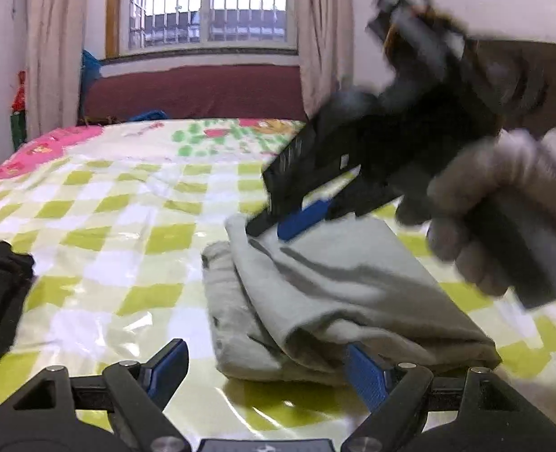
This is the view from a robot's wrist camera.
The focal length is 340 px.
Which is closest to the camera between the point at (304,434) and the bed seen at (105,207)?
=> the point at (304,434)
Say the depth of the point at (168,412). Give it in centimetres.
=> approximately 17 centimetres
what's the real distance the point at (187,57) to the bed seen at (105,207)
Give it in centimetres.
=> approximately 215 centimetres
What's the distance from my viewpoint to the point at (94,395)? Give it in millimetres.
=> approximately 78 millimetres
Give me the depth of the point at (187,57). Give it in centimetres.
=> approximately 217 centimetres
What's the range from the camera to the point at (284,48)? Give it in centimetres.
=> approximately 221 centimetres
